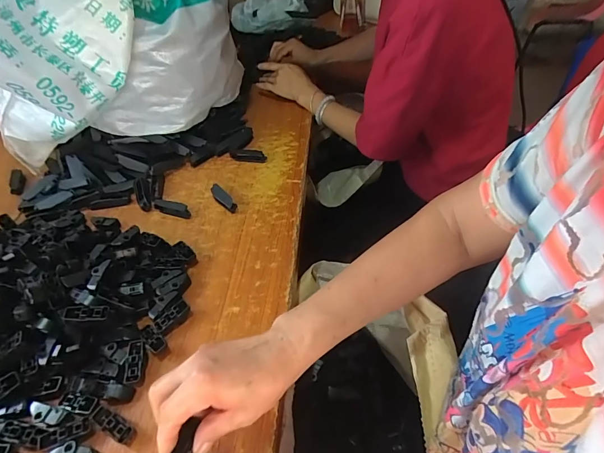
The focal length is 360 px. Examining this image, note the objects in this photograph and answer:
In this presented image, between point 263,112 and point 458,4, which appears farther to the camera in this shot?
point 263,112

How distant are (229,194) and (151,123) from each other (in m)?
0.214

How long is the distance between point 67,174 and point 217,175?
28.1cm

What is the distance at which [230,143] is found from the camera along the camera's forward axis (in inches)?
27.60

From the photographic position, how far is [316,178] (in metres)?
0.874

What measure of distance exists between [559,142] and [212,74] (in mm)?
571

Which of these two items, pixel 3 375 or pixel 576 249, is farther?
pixel 3 375

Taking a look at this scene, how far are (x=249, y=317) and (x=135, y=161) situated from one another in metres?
0.389

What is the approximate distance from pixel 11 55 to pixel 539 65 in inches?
82.00

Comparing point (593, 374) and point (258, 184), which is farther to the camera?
point (258, 184)

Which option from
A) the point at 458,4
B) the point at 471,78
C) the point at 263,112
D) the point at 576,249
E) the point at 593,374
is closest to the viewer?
the point at 593,374

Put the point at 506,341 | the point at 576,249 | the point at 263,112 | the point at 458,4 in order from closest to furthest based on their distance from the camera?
1. the point at 576,249
2. the point at 506,341
3. the point at 458,4
4. the point at 263,112

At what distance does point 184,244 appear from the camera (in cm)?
53.9

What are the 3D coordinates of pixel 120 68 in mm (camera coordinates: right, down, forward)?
(-287, -251, 569)

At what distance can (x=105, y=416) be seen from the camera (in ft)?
1.221

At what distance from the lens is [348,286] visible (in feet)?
1.151

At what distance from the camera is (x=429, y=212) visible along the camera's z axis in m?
0.376

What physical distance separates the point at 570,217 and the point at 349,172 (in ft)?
1.954

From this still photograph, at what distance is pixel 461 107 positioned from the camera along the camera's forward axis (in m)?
0.613

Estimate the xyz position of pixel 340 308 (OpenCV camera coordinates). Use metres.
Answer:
(0.036, 0.077, 0.337)

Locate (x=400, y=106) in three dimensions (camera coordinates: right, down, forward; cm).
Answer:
(15.5, -18.9, 56.5)

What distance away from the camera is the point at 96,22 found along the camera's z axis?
0.525 metres

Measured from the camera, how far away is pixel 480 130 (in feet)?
2.169
